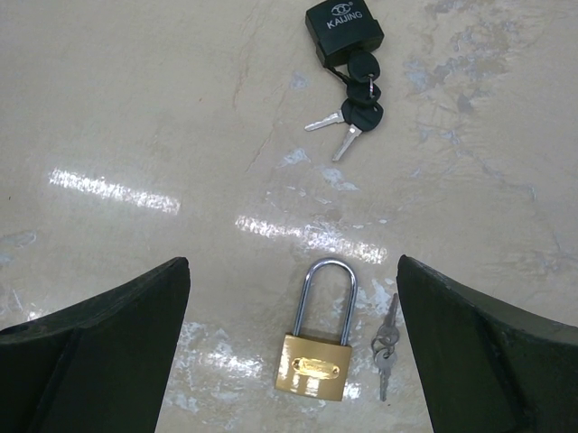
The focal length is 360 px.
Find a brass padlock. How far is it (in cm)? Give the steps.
Location: (313, 365)
Edge pixels: (308, 396), (335, 259)
Span in pixels = √((335 − 308)² + (396 − 259)²) = 140 px
Actual span ≈ 11.4 cm
Distance = focal length × actual span ÷ span in pixels = 360 × 11.4 ÷ 140 = 29.3 cm
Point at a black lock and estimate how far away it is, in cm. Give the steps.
Location: (341, 27)
Edge pixels: (314, 41), (371, 15)
Span in pixels = √((371 − 314)² + (41 − 15)²) = 63 px
Actual span ≈ 5.4 cm
Distance = focal length × actual span ÷ span in pixels = 360 × 5.4 ÷ 63 = 30.9 cm
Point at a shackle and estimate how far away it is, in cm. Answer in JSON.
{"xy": [330, 261], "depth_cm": 30.7}
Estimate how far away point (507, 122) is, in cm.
32.5
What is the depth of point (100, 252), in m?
0.30
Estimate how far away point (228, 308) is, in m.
0.30
